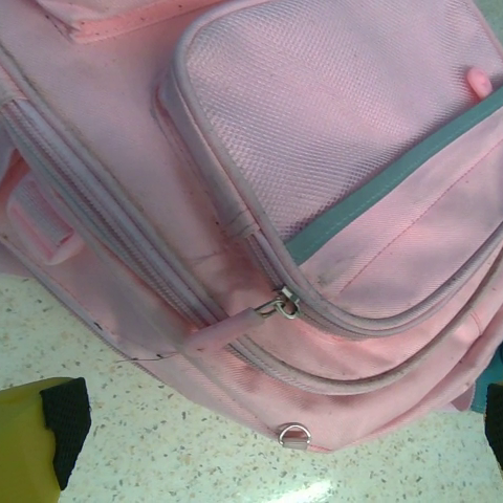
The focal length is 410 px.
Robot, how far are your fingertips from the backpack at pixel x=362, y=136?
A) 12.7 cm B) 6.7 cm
A)
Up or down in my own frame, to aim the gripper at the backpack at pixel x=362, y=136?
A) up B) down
A)
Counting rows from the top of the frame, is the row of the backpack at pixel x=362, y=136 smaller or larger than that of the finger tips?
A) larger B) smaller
B)
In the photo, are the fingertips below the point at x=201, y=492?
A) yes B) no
B)
